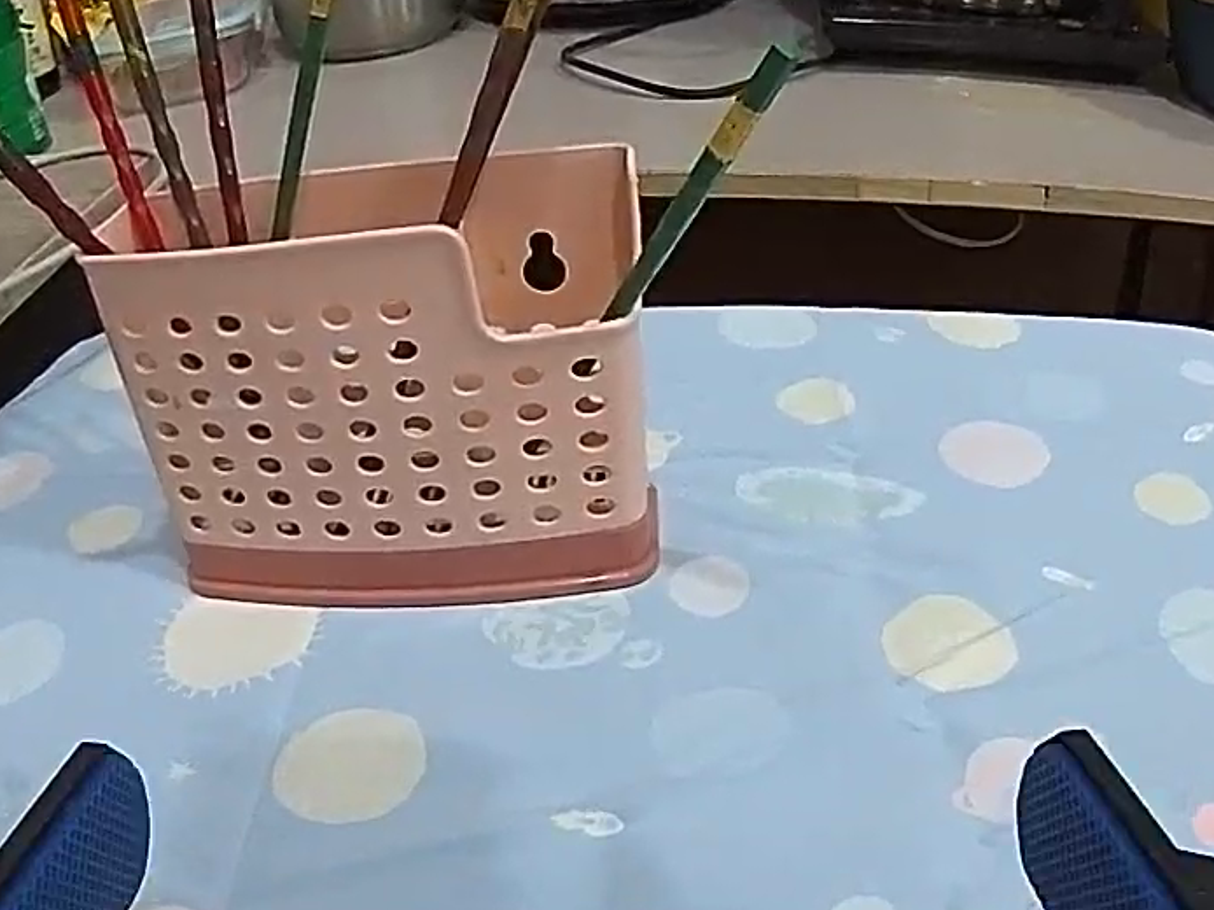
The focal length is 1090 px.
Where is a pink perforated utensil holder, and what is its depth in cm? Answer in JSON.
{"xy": [389, 403], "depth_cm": 35.5}
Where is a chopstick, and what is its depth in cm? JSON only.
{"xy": [39, 189], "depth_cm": 31.2}
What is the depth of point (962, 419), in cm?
46.3
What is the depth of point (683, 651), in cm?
37.0
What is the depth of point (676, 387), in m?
0.504
